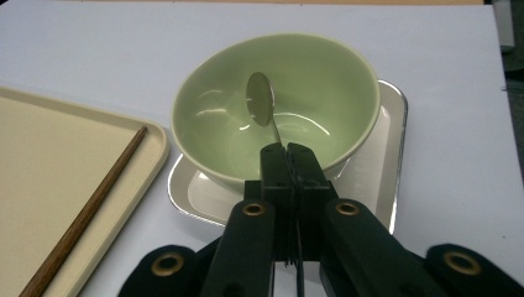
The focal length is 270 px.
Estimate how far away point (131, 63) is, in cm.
32.6
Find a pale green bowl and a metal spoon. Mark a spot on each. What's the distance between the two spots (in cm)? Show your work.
Pale green bowl: pixel (320, 76), depth ≈ 19.3 cm
Metal spoon: pixel (258, 92), depth ≈ 19.4 cm
Difference in the image plane ≈ 4.6 cm
Depth difference = 19.4 − 19.3 = 0.1 cm
Distance = √(difference in the image plane² + depth difference²) = √(4.6² + 0.1²) = 4.6 cm
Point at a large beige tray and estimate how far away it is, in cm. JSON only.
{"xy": [64, 139], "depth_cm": 26.2}
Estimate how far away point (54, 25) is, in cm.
42.9
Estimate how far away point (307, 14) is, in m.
0.33
